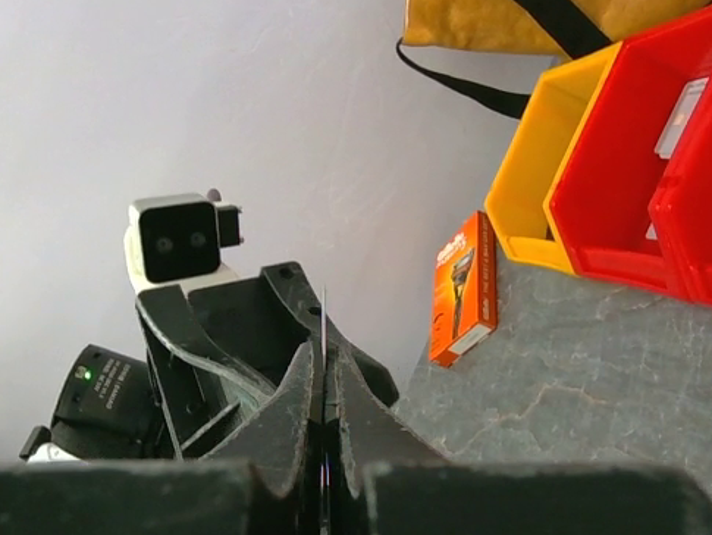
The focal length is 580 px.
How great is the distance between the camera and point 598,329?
18.31 inches

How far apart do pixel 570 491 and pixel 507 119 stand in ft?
2.742

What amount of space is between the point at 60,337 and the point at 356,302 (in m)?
0.395

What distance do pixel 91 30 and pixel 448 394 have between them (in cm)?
60.9

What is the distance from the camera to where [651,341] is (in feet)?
1.347

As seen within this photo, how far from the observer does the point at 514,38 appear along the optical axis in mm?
553

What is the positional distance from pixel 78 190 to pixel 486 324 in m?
0.523

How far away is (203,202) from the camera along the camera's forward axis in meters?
0.299

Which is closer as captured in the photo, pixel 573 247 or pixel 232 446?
pixel 232 446

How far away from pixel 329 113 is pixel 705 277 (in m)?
0.536

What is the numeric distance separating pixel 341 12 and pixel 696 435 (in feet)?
2.086

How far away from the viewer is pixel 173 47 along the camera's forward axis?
2.360 ft

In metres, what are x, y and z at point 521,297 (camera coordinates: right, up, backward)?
(0.168, -0.031, -0.592)

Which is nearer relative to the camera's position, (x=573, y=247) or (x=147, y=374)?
(x=147, y=374)

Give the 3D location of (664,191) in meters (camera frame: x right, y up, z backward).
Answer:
(0.179, 0.044, -0.341)

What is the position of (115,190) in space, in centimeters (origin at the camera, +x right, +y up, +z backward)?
(-30.7, 9.8, -72.4)

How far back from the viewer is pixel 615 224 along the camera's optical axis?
45.7 centimetres

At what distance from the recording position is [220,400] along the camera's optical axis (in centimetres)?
23.8

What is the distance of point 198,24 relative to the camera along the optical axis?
2.370 feet

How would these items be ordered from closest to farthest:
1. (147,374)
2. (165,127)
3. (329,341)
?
1. (329,341)
2. (147,374)
3. (165,127)

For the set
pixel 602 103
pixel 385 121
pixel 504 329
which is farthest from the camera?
pixel 385 121

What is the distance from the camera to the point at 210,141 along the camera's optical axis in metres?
0.742
